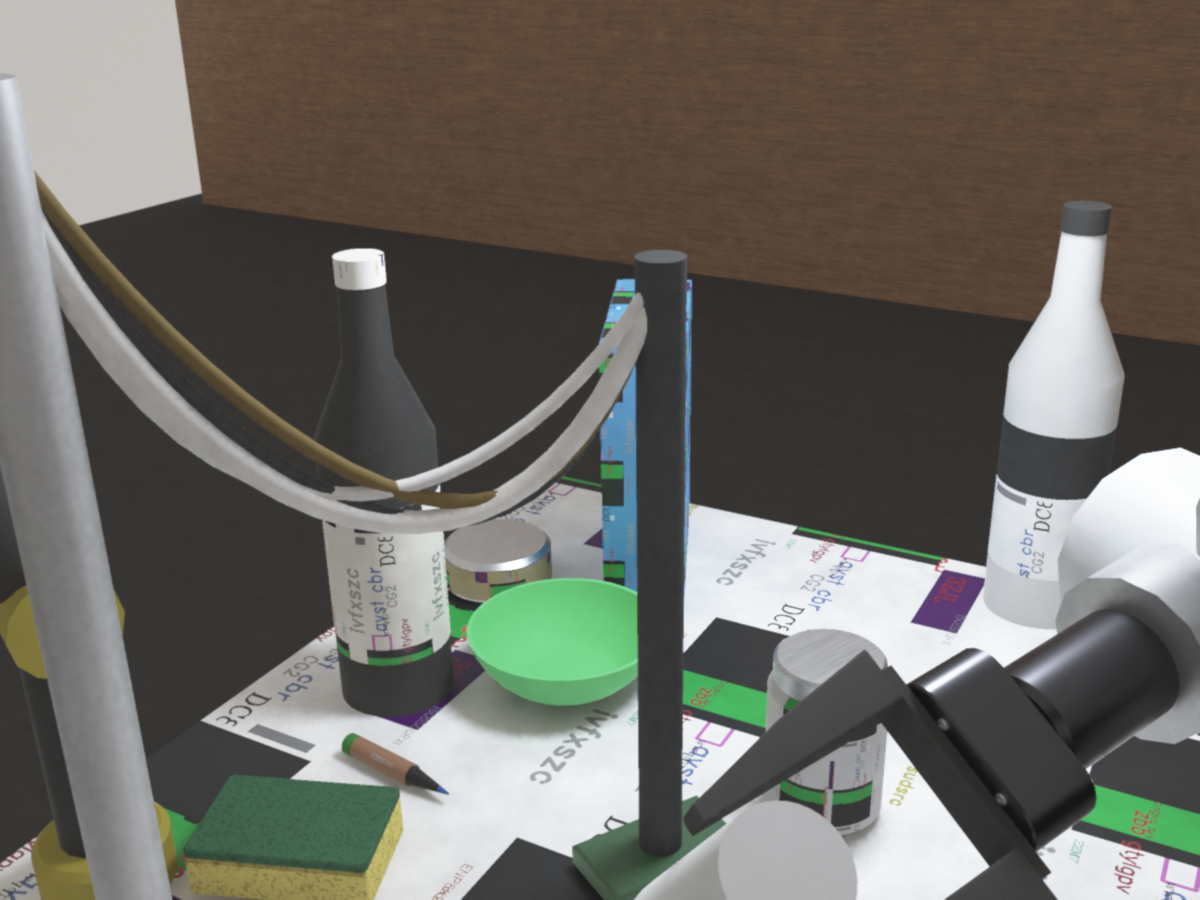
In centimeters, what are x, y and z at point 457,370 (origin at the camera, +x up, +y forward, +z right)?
(24.3, 393.5, -43.6)

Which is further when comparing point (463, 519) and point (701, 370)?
point (701, 370)

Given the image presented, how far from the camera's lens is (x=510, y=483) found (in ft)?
1.89

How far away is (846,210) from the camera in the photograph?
449.7 cm

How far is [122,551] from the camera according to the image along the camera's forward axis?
2862 millimetres

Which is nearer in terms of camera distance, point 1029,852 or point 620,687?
point 1029,852

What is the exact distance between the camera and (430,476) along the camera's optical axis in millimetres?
551

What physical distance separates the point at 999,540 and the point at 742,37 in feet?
12.66

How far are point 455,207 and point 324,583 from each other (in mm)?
3006

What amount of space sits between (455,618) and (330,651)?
9.6 cm

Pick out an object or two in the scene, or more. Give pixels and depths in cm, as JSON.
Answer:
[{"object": "can", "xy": [495, 558], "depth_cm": 97.4}, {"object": "bottle", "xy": [1054, 426], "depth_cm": 87.4}]

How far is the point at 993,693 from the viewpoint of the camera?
50.4cm

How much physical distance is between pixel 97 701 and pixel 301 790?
25.5 centimetres

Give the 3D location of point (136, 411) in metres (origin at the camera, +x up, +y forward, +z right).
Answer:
(0.110, 3.661, -1.321)

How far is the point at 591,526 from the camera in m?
1.10

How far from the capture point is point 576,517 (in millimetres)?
1116

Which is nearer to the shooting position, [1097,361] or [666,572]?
[666,572]

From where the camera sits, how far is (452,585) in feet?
3.23
